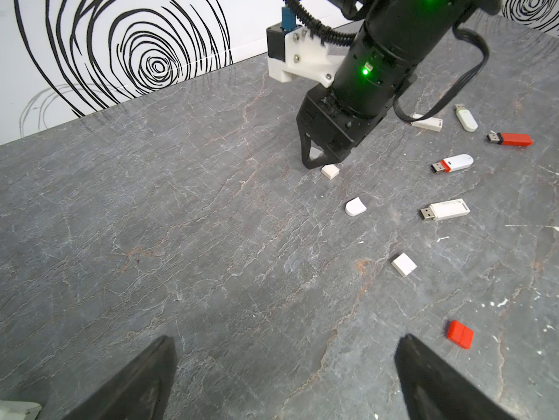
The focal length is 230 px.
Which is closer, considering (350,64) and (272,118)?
(350,64)

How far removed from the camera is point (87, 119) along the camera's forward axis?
15.84 inches

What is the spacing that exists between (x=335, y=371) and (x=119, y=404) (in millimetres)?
186

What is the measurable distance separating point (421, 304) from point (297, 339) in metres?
0.126

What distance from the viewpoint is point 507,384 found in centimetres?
19.1

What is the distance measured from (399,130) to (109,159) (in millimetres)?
433

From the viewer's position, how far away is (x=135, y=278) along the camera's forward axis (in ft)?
0.841

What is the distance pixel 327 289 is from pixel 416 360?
0.163m

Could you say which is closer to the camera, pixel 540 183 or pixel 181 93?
pixel 540 183

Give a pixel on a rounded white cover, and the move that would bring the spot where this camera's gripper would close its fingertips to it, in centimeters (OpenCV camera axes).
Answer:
[355, 206], offset (8.9, -5.5, 18.5)

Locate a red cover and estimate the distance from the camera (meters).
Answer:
(460,334), 0.206 meters

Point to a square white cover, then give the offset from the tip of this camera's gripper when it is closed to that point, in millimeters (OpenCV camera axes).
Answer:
(404,264), offset (127, 2, 145)

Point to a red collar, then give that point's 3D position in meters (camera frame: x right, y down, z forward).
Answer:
(454, 163), at (0.230, -0.056, 0.304)

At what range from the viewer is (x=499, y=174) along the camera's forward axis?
301 millimetres

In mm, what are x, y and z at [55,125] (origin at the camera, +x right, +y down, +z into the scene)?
(-395, -138, 423)

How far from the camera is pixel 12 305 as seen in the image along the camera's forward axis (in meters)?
0.248

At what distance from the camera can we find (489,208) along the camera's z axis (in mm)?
276

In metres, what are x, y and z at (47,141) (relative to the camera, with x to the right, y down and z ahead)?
(-0.364, -0.100, 0.378)

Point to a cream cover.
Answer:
[330,170]

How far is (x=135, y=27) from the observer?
15.78 inches

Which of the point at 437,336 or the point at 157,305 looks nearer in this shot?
the point at 437,336

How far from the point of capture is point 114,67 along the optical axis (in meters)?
0.419
